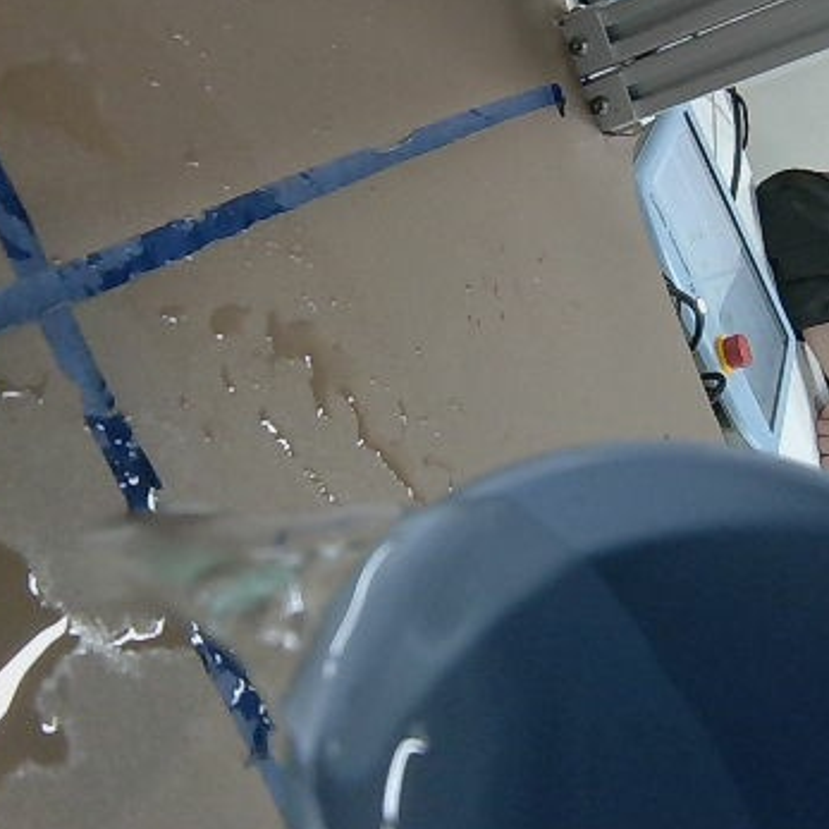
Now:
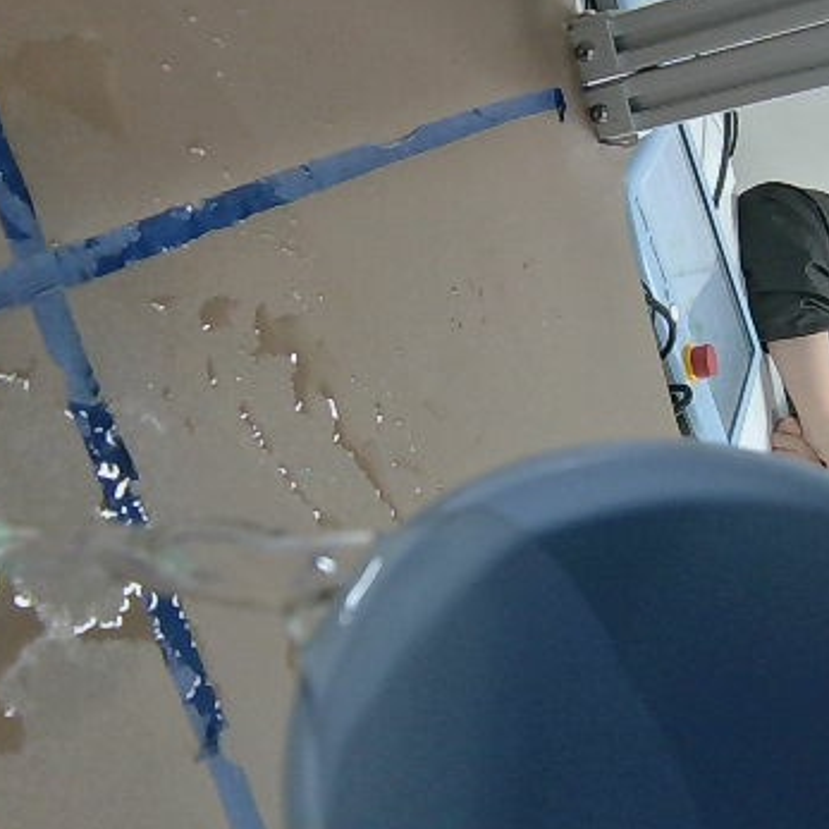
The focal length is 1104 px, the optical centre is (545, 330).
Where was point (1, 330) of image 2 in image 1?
[10, 348]
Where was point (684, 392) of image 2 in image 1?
[718, 380]
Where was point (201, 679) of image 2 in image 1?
[245, 684]
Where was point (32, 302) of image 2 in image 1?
[39, 319]
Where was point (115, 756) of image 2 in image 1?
[163, 765]
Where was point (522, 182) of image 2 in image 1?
[527, 178]
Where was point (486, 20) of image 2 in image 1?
[475, 21]
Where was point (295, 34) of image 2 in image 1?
[282, 45]
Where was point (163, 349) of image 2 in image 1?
[176, 360]
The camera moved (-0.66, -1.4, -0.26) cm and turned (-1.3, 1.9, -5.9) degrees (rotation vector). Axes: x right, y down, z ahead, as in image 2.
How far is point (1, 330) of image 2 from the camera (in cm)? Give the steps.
In image 1: (10, 348)
Lens distortion: small
Corrected for the turn = (10, 348) rotated by (1.3, -1.9, 5.9) degrees = (-34, 265)
Shift in y = 265 − 330 = -65 px
Pixels from centre = 265 − 330 = -65 px
Depth = (focal length × move down − pixels from centre × move ahead) / shift = (1104 × (-1.4) − (-65) × (-0.26)) / (-65) = (-1545.6 − 16.9) / (-65) = -1562.5 / (-65) = 24.0 cm
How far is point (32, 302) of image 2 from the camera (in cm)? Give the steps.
In image 1: (39, 319)
Lens distortion: small
Corrected for the turn = (39, 319) rotated by (1.3, -1.9, 5.9) degrees = (-1, 239)
Shift in y = 239 − 302 = -63 px
Pixels from centre = 239 − 330 = -91 px
Depth = (focal length × move down − pixels from centre × move ahead) / shift = (1104 × (-1.4) − (-91) × (-0.26)) / (-63) = (-1545.6 − 23.66) / (-63) = -1569.26 / (-63) = 24.9 cm
